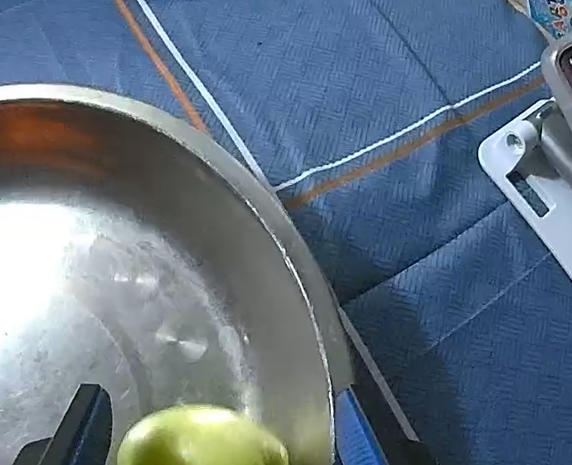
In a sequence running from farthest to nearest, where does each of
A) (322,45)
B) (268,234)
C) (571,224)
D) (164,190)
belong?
(322,45)
(571,224)
(164,190)
(268,234)

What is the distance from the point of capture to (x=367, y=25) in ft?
0.762

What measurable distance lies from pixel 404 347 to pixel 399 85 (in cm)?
11.5

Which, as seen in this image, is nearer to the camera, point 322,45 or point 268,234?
point 268,234

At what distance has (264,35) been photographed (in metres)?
0.224

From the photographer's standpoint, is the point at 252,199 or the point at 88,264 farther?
the point at 88,264

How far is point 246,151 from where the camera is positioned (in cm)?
19.6

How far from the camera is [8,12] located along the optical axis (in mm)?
223

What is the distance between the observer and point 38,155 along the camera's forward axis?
175 mm

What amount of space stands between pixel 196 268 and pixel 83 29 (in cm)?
13.9

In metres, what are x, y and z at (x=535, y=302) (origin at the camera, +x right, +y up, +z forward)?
(0.100, -0.026, 0.184)

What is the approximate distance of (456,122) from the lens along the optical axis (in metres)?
0.213

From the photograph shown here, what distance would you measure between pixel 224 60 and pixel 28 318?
13.6 centimetres

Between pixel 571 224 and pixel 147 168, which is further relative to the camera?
pixel 571 224

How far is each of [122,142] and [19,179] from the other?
4.9 centimetres

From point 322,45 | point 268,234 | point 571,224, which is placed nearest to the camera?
point 268,234

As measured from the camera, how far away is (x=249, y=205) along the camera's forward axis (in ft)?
0.503

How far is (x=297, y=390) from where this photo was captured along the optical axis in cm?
14.6

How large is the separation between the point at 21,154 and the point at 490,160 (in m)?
0.191

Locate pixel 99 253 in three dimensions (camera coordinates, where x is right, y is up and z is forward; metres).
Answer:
(-0.068, -0.007, 0.177)

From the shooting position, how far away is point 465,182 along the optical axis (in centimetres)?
20.3

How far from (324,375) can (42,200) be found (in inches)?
4.91

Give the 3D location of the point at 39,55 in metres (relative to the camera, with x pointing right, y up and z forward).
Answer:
(-0.115, 0.087, 0.212)
